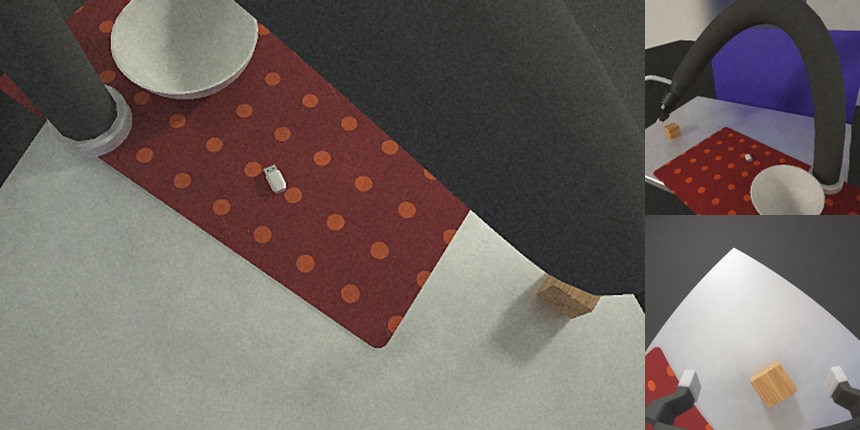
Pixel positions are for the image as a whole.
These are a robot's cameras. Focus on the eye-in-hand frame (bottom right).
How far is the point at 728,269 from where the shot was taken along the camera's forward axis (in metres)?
0.235

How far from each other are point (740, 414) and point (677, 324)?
0.563ft

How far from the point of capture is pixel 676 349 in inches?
8.25

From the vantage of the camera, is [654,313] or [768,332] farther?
[654,313]

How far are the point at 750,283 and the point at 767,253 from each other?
33.01 inches

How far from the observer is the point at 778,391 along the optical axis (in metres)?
0.155

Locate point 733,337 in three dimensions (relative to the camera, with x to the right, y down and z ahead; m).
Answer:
(-0.028, 0.022, 0.210)

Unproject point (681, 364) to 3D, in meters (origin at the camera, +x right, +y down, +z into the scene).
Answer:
(-0.110, 0.066, 0.204)

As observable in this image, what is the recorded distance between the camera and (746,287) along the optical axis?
0.226 metres

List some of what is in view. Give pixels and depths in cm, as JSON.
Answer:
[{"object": "block", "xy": [773, 384], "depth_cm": 15.7}]

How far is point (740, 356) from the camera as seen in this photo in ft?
0.671

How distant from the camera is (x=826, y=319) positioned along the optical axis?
0.211 meters

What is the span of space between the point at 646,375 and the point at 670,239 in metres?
1.312

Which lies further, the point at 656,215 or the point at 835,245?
the point at 656,215

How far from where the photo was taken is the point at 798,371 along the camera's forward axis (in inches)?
7.74

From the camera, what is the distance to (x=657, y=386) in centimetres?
19.5

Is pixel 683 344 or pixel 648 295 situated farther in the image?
pixel 648 295

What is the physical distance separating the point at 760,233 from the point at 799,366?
1.097 metres
